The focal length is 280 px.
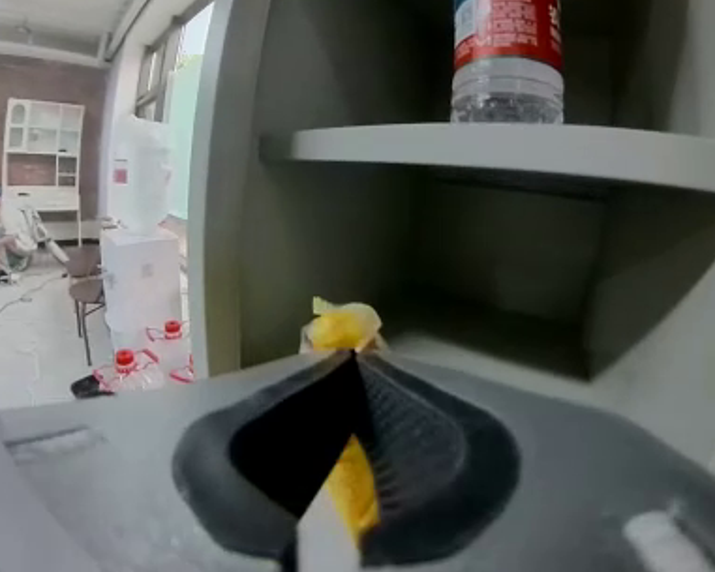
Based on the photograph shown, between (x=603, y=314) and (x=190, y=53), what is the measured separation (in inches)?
115.02

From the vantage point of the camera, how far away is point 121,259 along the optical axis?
956 mm

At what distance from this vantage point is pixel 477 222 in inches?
17.62

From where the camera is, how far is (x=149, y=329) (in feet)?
3.57

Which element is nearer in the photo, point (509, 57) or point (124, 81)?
point (509, 57)

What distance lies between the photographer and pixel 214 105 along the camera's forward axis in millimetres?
133

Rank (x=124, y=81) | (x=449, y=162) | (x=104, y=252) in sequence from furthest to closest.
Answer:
1. (x=124, y=81)
2. (x=104, y=252)
3. (x=449, y=162)

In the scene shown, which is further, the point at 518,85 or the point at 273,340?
the point at 273,340

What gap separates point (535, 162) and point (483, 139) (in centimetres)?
2.6

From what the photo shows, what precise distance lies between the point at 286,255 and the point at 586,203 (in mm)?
426

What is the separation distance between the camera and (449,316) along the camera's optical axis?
16.75 inches

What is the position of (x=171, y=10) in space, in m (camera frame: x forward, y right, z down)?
(1.505, -1.767, -2.437)

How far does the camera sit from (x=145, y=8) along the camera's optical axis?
141.9 cm

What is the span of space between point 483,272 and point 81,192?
457.9 cm

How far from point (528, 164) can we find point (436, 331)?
30.1 centimetres

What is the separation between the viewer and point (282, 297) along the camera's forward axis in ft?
0.90

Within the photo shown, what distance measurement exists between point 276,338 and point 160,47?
11.974 feet

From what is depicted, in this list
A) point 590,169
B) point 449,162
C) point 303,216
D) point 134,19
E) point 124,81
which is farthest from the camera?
point 124,81

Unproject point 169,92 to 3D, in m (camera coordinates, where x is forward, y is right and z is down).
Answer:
(1.873, -1.745, -1.670)

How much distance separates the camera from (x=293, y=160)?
0.18m

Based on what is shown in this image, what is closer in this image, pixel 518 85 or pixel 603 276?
pixel 518 85

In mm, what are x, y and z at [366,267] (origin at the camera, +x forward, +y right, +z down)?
(388, 13, -25)

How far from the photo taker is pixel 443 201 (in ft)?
1.54
